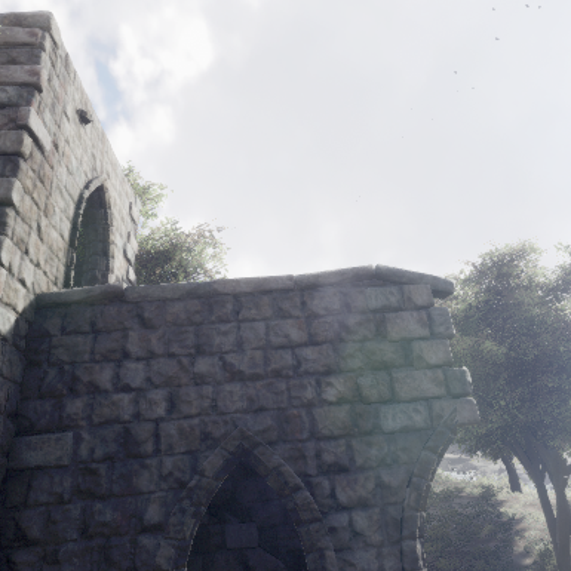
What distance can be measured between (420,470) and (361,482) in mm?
771

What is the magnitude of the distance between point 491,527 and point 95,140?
19.5 m

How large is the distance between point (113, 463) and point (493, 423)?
38.7ft

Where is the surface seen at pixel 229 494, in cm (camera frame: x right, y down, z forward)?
(-100, 377, 903)

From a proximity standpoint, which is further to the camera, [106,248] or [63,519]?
[106,248]

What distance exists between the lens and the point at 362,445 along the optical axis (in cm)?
633

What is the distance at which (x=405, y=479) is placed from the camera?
6182 mm

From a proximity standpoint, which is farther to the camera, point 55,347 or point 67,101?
point 67,101

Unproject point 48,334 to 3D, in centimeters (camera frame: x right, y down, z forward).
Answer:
(-326, 65, 679)

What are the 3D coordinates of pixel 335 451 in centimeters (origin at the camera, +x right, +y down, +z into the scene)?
(67, 212, 629)

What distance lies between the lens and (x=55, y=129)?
7771mm

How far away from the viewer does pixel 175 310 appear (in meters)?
6.96

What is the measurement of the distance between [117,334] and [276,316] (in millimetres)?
2225

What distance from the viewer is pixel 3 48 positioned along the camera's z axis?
7.33 metres

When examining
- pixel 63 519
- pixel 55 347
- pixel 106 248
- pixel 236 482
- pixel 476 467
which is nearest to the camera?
pixel 63 519

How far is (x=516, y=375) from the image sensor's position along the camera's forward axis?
525 inches

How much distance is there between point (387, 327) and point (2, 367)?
501 centimetres

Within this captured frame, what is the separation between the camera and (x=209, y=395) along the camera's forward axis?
6.53 meters

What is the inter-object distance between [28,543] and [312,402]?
12.0ft

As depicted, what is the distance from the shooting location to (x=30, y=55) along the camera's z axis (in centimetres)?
729

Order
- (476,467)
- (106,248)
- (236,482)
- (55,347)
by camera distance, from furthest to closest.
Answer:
(476,467) > (106,248) > (236,482) > (55,347)

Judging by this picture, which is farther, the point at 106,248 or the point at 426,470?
the point at 106,248

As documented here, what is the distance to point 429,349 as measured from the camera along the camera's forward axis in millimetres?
6776
